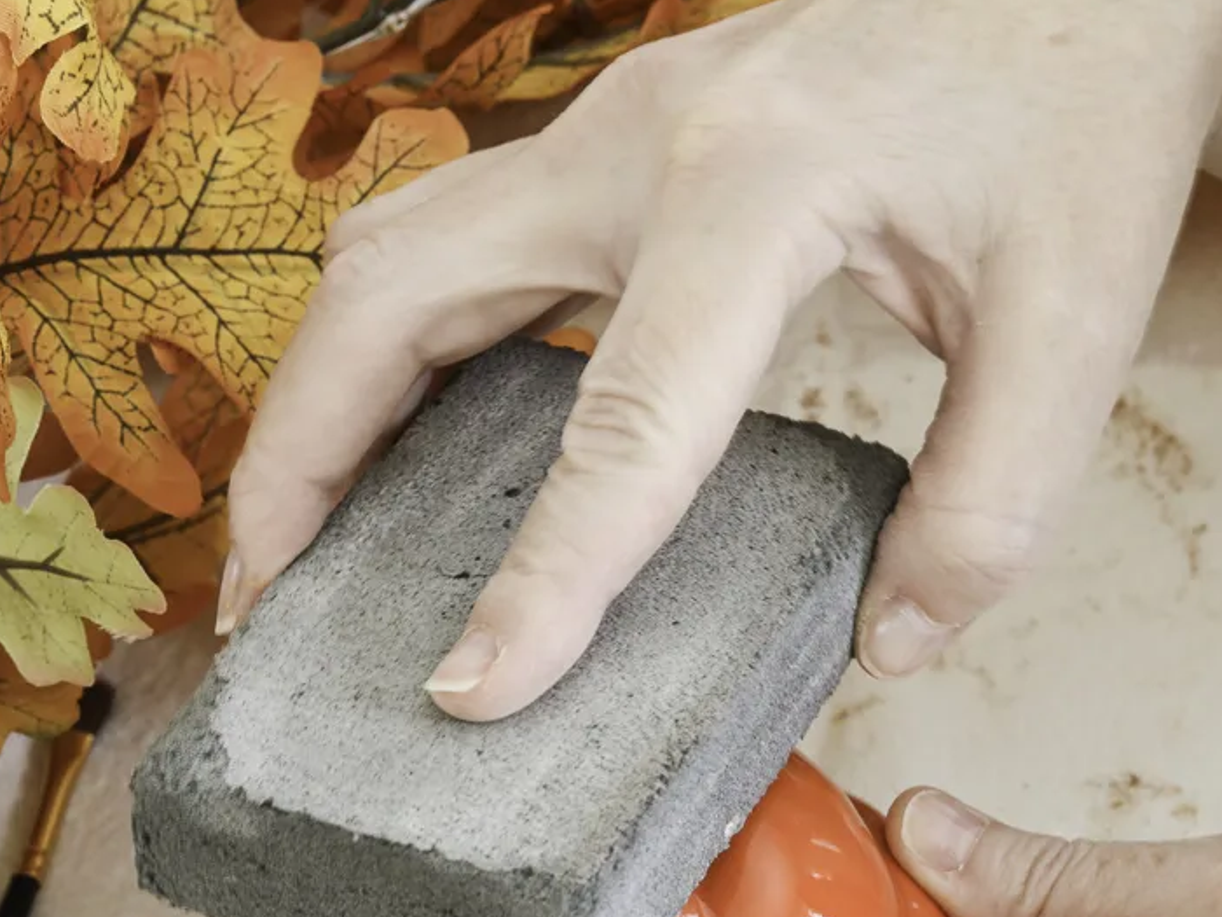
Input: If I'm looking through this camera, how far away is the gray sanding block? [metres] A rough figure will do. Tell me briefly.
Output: Maybe 0.34 m.
